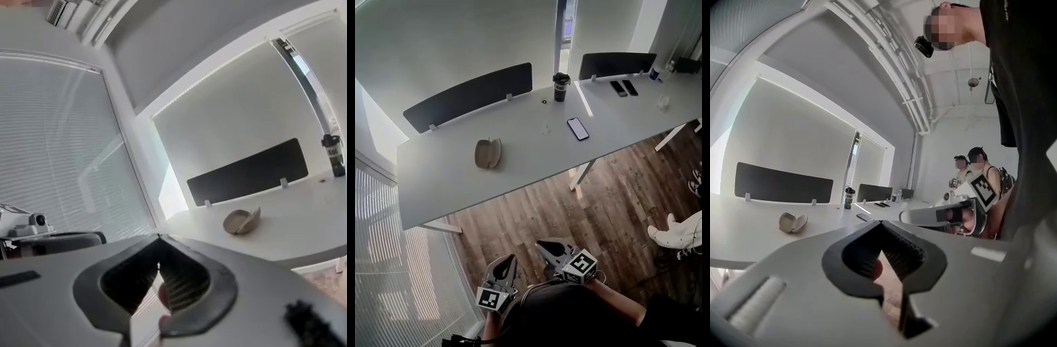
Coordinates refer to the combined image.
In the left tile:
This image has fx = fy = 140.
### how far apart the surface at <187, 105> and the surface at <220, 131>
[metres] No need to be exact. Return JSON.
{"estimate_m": 0.38}

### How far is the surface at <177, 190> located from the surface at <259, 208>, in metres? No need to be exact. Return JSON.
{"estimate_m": 0.86}

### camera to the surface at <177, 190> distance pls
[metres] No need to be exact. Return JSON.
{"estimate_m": 1.33}

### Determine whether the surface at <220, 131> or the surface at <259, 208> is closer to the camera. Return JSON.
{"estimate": "surface at <259, 208>"}

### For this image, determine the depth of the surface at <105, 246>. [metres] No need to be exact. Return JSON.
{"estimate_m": 0.08}

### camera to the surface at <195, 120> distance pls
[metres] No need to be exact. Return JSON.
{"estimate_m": 1.12}

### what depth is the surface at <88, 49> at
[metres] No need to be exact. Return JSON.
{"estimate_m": 1.02}

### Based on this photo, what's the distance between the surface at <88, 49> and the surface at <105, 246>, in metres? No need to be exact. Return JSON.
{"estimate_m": 1.95}

